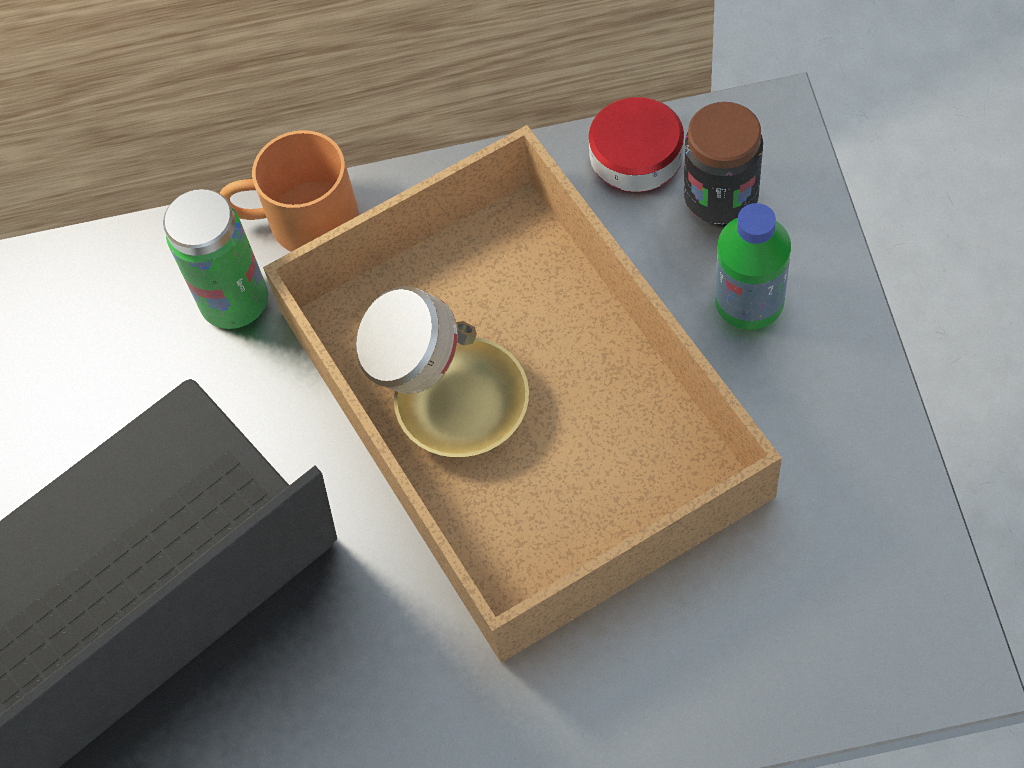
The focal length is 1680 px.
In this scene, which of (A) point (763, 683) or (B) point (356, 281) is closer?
(A) point (763, 683)

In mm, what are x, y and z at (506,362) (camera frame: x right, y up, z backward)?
(-5, 18, -1411)

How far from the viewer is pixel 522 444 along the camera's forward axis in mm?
1395

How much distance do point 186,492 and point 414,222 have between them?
30.5 centimetres

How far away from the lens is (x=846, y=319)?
142.9cm

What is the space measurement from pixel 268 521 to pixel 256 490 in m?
0.199

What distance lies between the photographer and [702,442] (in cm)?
138.3

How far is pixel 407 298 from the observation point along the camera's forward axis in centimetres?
137.2

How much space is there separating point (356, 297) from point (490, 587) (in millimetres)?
299

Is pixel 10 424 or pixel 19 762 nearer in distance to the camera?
pixel 19 762

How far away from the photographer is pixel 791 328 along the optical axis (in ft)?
4.689

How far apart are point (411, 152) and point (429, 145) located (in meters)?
0.025

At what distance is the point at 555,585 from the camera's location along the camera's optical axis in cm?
125.9

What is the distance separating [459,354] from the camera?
4.673 feet

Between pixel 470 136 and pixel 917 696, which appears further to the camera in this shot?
pixel 470 136

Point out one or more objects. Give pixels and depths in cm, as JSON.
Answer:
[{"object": "bottle", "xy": [752, 268], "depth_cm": 135.1}, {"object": "bowl", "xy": [467, 403], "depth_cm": 141.3}]

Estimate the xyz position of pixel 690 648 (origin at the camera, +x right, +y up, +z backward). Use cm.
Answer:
(13.9, -20.6, -130.5)

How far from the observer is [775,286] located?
4.523 feet
